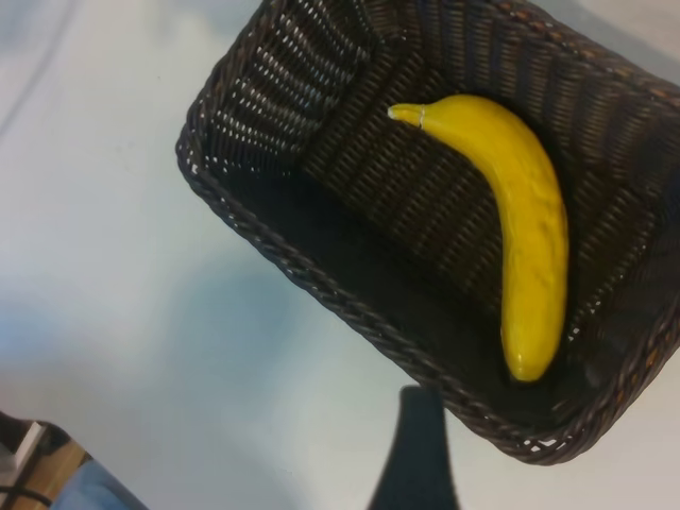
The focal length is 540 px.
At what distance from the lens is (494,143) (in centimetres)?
36.0

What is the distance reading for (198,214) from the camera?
48.2cm

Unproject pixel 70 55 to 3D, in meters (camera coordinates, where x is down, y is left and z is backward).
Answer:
(-0.191, 0.278, -0.563)

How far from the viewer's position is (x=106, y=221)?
510 millimetres

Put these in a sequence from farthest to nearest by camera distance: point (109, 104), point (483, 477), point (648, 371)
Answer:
point (109, 104)
point (483, 477)
point (648, 371)

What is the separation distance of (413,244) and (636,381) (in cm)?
18.3

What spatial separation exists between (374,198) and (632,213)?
0.18 m

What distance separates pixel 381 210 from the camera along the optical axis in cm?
41.7

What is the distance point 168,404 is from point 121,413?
1.91 inches

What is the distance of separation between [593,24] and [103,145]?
0.43 m

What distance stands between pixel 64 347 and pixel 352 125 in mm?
331

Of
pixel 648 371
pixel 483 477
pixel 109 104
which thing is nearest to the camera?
pixel 648 371

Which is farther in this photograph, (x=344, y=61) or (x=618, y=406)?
(x=344, y=61)

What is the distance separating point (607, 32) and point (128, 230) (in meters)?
0.42

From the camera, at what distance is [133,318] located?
1.586 feet

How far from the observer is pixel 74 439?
1.587 feet

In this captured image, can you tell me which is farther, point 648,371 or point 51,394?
point 51,394

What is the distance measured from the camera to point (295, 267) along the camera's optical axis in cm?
31.1

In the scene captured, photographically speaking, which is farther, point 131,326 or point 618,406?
point 131,326

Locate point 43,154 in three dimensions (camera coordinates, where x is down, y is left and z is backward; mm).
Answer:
(-88, 300, -551)

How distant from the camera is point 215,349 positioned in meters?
0.45

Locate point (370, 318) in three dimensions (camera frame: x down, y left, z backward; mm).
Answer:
(41, -15, -294)

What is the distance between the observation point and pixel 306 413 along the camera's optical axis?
16.50 inches
